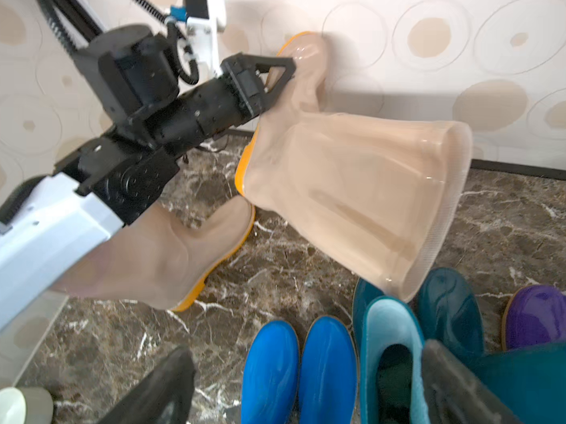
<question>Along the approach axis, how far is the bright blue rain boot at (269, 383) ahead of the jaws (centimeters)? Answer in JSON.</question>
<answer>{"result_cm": 16.5}</answer>
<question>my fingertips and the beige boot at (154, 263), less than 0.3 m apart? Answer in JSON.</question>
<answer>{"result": false}</answer>
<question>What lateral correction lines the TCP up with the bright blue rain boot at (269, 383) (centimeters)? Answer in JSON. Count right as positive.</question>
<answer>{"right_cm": -5.3}</answer>
